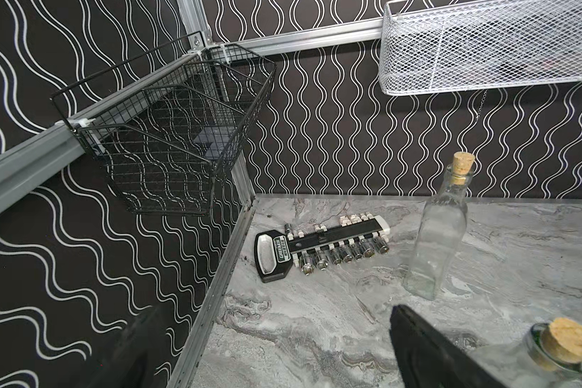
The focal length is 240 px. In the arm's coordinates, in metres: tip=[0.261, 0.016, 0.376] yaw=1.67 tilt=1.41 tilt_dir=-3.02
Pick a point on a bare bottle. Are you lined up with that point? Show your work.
Bare bottle: pixel (437, 228)
Spot straight below the gripper: below the image
Offset right in the image ≈ 0.208 m
Offset up in the image ≈ 0.198 m
Image right, in the arm's axes = (cos(yaw), sin(yaw)) = (cos(1.67), sin(1.67)) = (-0.099, 0.995)
Image up, in the arm's axes = (-sin(yaw), cos(yaw)) = (-0.995, -0.099)
Move = offset right · image right + offset up · image up = 0.208 · (-0.099, 0.995) + 0.198 · (-0.995, -0.099) = (-0.218, 0.187) m
New position = tip + move = (0.261, 0.016) + (-0.218, 0.187) = (0.043, 0.203) m
Distance to move = √((-0.218)² + 0.187²) = 0.287 m
Lined up (within 0.02 m)? 0.287 ≥ 0.02, so no
